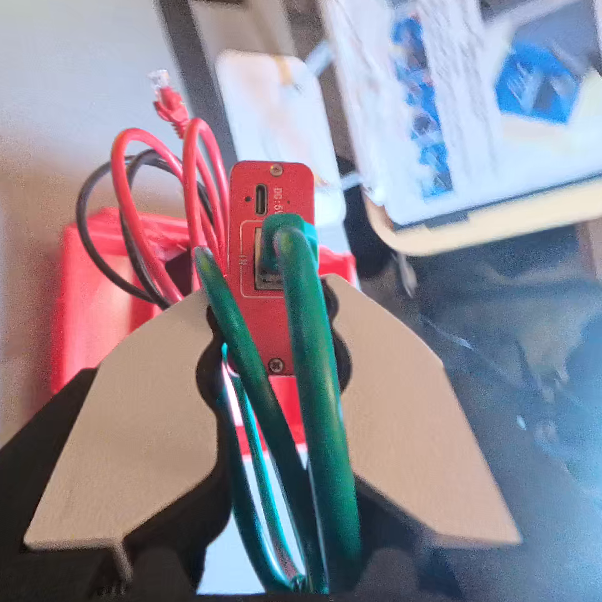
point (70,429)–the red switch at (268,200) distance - 82 millimeters
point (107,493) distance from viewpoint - 65 millimeters
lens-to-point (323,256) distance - 503 millimeters
